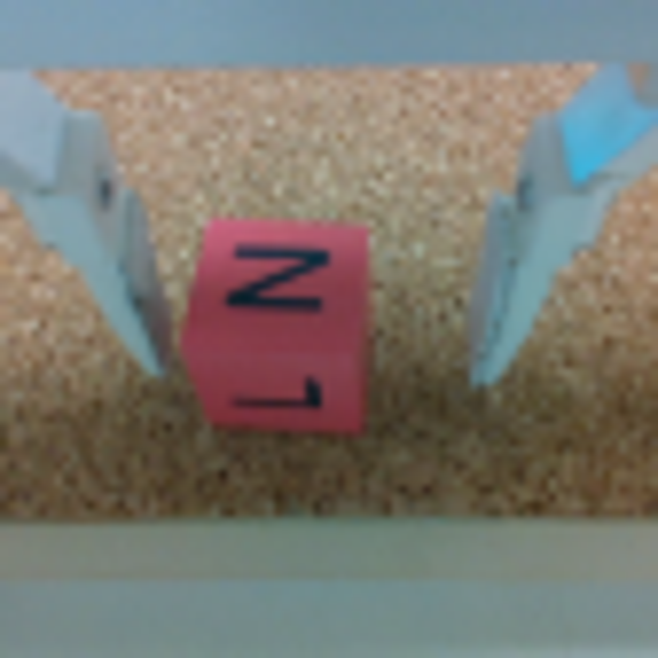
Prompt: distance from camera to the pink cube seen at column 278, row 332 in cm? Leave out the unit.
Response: 15.4

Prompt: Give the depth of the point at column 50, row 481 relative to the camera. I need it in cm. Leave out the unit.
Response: 17.8

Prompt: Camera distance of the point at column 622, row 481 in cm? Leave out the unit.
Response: 17.3

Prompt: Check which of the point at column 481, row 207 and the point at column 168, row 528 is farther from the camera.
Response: point at column 481, row 207

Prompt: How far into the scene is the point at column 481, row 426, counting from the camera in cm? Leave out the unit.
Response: 18.1

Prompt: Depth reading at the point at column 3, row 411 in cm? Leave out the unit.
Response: 18.8

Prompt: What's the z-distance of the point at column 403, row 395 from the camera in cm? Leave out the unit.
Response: 18.6

